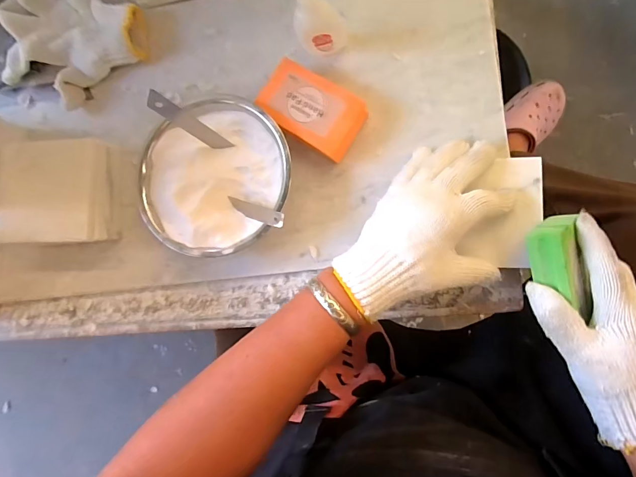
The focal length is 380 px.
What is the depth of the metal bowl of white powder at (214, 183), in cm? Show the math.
Edge pixels: (217, 96), (217, 257)
Real size ≈ 15.6 cm
Apparent size = 257 - 96 = 161 px
Distance from the camera = focal length × real size / apparent size = 380 × 15.6 / 161 = 36.8 cm
